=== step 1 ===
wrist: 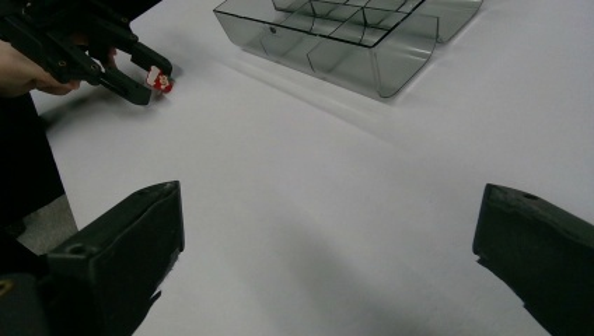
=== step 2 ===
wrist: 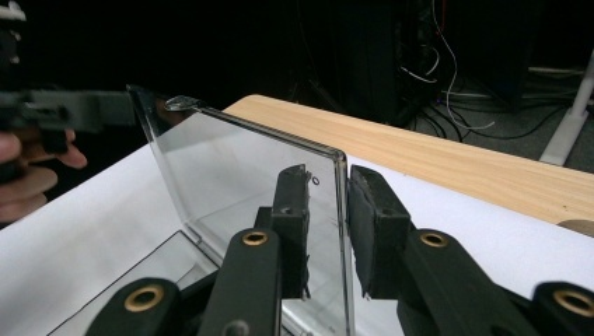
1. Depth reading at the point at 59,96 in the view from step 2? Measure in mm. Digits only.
202
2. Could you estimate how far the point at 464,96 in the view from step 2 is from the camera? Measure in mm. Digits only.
1577
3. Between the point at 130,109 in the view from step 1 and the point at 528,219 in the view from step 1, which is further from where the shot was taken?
point at 130,109 in the view from step 1
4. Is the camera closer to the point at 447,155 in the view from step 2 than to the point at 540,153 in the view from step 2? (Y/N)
Y
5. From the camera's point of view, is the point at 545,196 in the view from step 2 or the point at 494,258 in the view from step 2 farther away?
point at 545,196 in the view from step 2
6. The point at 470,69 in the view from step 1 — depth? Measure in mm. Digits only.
191
